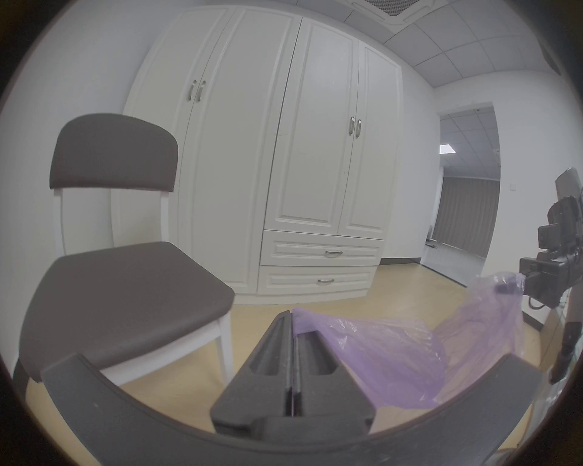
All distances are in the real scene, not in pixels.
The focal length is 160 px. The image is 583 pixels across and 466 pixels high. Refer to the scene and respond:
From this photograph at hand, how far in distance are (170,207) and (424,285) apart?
2157 millimetres

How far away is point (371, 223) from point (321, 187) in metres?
0.401

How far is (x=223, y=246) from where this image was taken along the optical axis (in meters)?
0.700

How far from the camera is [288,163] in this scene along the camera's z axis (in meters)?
0.679

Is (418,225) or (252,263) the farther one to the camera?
(418,225)

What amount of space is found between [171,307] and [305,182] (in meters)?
0.689

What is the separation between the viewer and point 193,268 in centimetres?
29.7

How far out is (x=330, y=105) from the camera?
645 mm

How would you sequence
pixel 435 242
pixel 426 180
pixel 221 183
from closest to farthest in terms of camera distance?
pixel 221 183, pixel 426 180, pixel 435 242

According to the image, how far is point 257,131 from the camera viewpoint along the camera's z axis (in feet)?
1.983

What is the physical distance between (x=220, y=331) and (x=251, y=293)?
1.898ft

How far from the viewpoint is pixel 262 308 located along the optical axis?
82.8 cm

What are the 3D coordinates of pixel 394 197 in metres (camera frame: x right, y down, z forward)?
(0.664, -0.236, 0.891)

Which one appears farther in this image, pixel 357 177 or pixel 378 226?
pixel 378 226

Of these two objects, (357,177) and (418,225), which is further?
(418,225)

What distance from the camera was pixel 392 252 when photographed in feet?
5.827

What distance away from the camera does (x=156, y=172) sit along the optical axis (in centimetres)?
35.1

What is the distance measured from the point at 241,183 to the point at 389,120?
956mm

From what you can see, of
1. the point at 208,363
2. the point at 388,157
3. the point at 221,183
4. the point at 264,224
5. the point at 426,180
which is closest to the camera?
the point at 208,363

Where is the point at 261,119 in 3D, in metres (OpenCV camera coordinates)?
(-0.132, -0.504, 0.593)

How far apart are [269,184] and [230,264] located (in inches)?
16.74

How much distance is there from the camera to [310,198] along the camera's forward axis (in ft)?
2.464

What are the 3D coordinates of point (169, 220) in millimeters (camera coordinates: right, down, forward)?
(-547, -60, 600)
